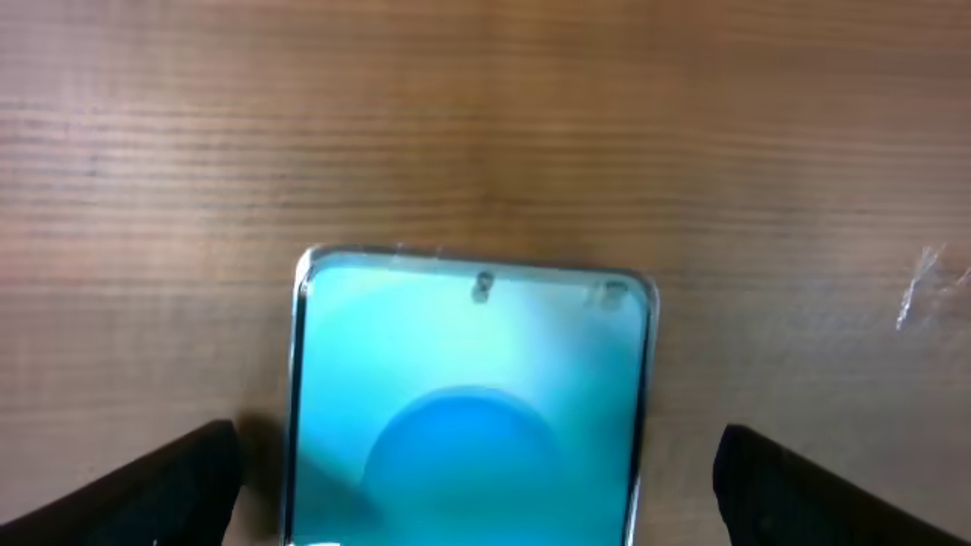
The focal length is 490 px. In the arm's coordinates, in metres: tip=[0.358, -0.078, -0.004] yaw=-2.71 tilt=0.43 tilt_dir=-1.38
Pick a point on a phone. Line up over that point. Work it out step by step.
Phone: at (474, 410)
Spot straight below the gripper: (478, 437)
Gap right in the image ≈ -0.001 m
Gap up in the image ≈ 0.006 m
Image right, in the arm's axes = (cos(yaw), sin(yaw)) = (cos(-2.71), sin(-2.71)) = (-0.908, -0.418)
Image up, in the arm's axes = (-sin(yaw), cos(yaw)) = (0.418, -0.908)
Move = gap right · image right + gap up · image up = -0.001 · (-0.908, -0.418) + 0.006 · (0.418, -0.908) = (0.003, -0.005) m
Goal = tip + move = (0.358, -0.078) + (0.003, -0.005) = (0.361, -0.083) m
Distance to move = √(0.003² + (-0.005)²) = 0.006 m
Lined up before moving (within 0.02 m)? 0.006 < 0.02, so yes
